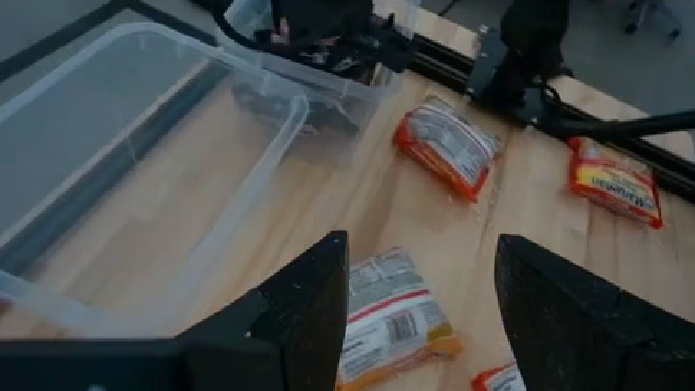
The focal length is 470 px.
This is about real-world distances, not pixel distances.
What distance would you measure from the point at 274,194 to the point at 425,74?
33.6 cm

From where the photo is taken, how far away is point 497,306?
0.507m

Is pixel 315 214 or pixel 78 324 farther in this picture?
pixel 315 214

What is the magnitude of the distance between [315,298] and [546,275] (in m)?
0.040

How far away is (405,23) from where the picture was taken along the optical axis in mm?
504

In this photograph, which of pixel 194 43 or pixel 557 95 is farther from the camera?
pixel 557 95

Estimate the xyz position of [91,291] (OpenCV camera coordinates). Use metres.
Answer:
(-0.223, 0.083, 0.429)

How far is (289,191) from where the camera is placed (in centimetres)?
53.5

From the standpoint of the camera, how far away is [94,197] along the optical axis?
18.78 inches

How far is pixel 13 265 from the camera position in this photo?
0.422m

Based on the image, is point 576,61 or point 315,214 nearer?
point 315,214

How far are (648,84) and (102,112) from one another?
294.5 centimetres

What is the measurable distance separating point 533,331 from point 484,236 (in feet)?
1.622

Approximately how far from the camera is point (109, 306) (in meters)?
0.424

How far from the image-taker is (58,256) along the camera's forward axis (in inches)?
17.31

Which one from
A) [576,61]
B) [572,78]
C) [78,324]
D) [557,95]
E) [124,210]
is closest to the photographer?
[78,324]

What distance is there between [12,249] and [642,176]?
74.9 centimetres

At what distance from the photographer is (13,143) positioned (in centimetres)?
36.1

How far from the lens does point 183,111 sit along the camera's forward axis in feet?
1.840

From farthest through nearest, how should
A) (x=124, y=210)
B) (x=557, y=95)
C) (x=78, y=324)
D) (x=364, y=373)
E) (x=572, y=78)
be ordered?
(x=572, y=78), (x=557, y=95), (x=124, y=210), (x=364, y=373), (x=78, y=324)

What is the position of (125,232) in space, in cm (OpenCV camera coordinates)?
(-21.2, 3.5, 46.6)

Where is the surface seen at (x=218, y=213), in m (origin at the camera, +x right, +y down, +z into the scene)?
(-0.133, 0.018, 0.500)

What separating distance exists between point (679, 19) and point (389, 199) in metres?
3.817
